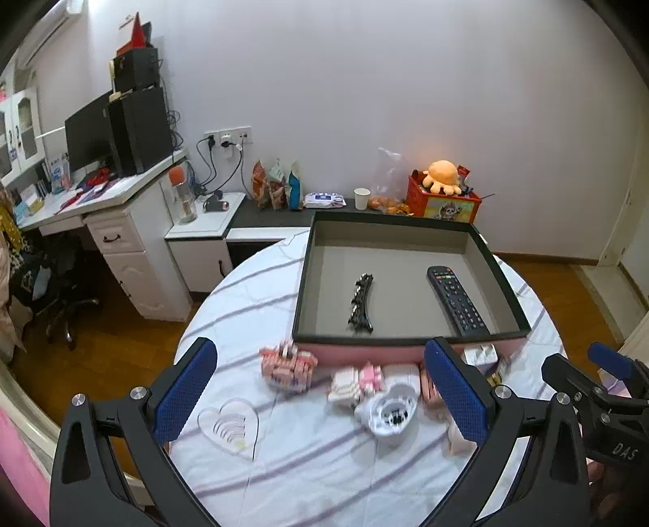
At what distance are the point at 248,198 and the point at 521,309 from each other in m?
1.257

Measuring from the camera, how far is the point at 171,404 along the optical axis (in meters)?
0.064

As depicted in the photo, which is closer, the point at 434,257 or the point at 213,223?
the point at 434,257

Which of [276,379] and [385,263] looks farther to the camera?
[385,263]

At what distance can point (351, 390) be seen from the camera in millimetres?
213

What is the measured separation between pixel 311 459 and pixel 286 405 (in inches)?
2.50

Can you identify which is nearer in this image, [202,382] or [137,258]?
[202,382]

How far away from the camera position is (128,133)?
685 mm

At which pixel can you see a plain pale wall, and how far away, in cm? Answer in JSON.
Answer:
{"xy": [365, 81], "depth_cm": 86.9}

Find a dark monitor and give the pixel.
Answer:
(87, 138)

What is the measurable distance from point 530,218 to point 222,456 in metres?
1.975

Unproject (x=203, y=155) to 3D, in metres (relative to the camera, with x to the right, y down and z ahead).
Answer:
(-0.589, -0.571, 1.087)

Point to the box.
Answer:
(410, 337)

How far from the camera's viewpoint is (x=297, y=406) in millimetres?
225

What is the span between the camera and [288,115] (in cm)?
98.8

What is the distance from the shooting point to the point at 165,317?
43.90 inches

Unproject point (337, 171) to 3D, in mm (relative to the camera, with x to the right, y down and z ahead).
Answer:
(94, -469, 1162)

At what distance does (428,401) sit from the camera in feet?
0.672

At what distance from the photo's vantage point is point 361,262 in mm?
386

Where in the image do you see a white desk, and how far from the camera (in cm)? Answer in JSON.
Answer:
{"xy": [118, 227], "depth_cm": 73.6}

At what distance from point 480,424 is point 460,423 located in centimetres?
1.3
